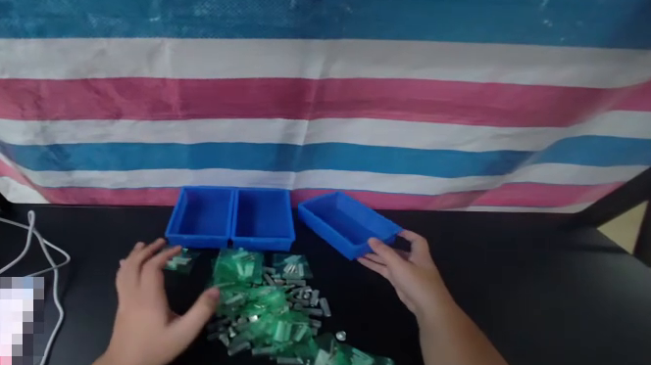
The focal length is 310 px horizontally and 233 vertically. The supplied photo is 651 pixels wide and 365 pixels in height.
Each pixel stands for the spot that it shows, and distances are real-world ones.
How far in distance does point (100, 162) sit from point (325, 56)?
0.385 m

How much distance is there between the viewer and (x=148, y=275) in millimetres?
292

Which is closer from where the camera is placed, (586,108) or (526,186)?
(586,108)

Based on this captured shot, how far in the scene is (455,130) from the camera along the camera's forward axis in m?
0.497

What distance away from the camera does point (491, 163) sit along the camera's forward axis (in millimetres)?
582

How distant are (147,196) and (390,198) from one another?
0.475 metres

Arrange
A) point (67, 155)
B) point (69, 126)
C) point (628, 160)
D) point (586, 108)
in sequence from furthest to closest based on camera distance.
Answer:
point (628, 160) > point (586, 108) > point (67, 155) > point (69, 126)

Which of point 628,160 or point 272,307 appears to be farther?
point 628,160

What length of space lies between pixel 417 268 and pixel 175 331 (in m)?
0.304

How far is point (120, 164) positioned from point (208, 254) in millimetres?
240

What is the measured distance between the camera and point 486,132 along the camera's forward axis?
0.508m

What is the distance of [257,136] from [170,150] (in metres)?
0.141

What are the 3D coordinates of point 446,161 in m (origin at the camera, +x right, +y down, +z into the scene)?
(0.179, -0.043, 0.535)

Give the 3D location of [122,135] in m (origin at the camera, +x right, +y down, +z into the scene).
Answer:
(-0.286, -0.089, 0.382)

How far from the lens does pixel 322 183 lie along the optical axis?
0.559 metres

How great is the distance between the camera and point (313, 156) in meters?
0.500

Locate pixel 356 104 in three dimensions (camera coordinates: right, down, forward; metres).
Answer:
(0.038, -0.142, 0.441)

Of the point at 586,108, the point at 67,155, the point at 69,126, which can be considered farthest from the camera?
the point at 586,108

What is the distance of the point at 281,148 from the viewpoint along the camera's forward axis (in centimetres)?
47.3

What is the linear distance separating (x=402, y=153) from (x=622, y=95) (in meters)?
0.286

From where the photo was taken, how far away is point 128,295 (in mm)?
288

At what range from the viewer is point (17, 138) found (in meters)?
0.348

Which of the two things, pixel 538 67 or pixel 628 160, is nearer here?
pixel 538 67
